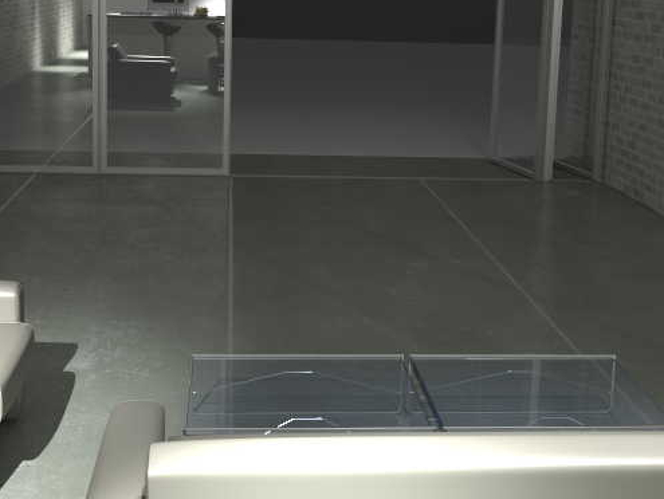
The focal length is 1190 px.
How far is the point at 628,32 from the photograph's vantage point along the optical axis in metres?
9.68

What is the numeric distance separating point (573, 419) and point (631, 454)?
144 centimetres

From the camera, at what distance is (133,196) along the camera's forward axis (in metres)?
9.05

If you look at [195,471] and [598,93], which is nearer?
[195,471]

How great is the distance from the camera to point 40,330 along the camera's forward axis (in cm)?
569

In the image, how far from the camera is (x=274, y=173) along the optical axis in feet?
33.6

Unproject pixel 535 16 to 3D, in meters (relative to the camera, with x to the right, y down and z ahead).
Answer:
(1.76, -2.01, 10.18)

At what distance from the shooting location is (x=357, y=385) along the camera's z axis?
14.1 feet

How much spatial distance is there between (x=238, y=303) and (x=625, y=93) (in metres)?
4.83

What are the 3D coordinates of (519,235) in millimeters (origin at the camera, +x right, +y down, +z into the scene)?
(1279, -98, 8094)

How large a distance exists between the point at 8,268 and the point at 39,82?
11.0 ft

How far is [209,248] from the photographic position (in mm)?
7441

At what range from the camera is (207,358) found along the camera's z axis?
14.9ft

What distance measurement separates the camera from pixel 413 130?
1338 cm

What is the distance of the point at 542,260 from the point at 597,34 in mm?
3543

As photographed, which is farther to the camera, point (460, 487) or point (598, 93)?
point (598, 93)

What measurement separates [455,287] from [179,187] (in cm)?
347

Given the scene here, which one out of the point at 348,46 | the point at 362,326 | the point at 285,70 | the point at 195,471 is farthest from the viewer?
the point at 348,46

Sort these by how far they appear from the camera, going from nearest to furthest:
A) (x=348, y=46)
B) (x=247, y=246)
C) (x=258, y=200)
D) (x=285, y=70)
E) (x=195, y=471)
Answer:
1. (x=195, y=471)
2. (x=247, y=246)
3. (x=258, y=200)
4. (x=285, y=70)
5. (x=348, y=46)

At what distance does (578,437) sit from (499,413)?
4.67 ft

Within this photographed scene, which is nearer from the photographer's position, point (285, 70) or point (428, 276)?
point (428, 276)

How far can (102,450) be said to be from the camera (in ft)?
9.82

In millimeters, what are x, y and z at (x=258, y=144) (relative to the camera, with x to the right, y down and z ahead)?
(-744, -1065, 11977)
